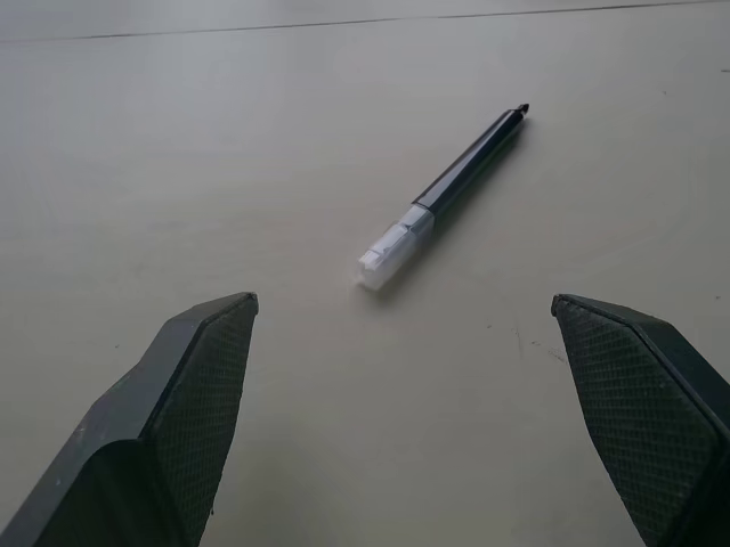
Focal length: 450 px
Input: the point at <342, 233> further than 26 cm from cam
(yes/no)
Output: no
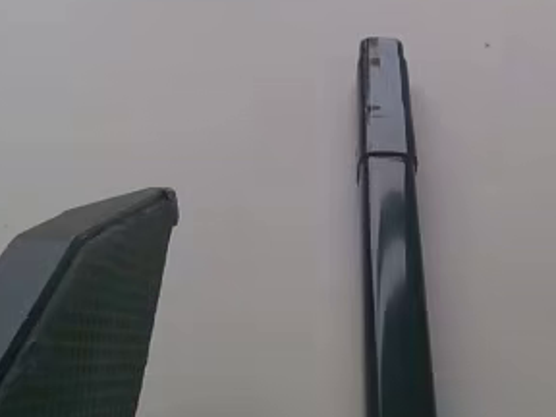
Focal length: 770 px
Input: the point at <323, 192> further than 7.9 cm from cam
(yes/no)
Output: yes
